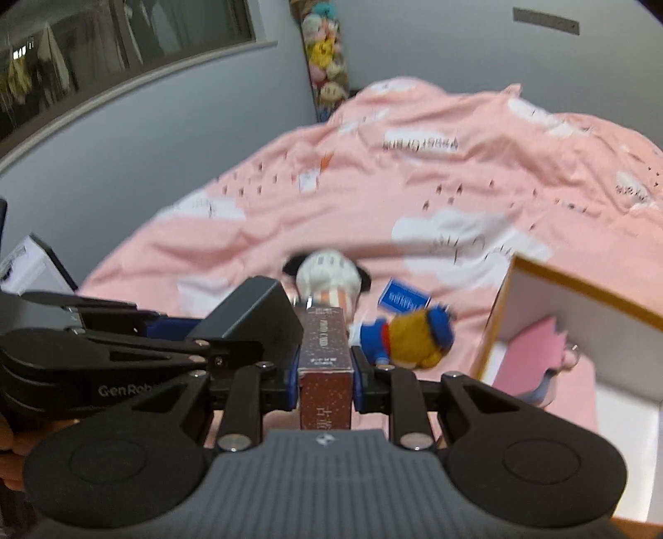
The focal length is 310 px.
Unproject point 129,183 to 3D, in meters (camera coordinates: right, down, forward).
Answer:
(-0.948, -0.467, 1.234)

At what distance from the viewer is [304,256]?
0.42m

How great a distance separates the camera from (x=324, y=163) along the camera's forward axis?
66.6 centimetres

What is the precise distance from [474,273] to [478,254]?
0.163 feet

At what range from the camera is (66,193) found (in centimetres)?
97.3

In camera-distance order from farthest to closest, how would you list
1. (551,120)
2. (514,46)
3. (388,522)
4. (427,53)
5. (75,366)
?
1. (427,53)
2. (514,46)
3. (551,120)
4. (75,366)
5. (388,522)

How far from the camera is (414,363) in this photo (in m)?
0.32

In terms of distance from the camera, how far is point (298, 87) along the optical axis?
76.24 inches

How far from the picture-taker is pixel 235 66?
148.0cm

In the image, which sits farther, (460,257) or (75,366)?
(460,257)

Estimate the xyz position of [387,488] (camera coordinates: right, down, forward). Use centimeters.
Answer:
(1.0, 3.4, 4.2)

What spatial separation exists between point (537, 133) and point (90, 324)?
0.81 m

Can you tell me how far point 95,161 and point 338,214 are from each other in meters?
1.27

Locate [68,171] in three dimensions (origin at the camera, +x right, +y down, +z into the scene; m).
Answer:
(-1.121, -0.473, 0.947)

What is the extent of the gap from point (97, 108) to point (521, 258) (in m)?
1.59

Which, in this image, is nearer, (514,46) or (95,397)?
(95,397)

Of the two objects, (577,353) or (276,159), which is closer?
(577,353)

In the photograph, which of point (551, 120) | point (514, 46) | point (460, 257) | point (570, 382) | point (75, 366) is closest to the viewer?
point (75, 366)

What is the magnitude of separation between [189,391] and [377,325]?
290mm

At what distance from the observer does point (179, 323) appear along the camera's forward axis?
178 millimetres

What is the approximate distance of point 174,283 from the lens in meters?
0.44

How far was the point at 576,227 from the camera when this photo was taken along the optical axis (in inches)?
14.84

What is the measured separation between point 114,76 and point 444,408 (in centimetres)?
176.3
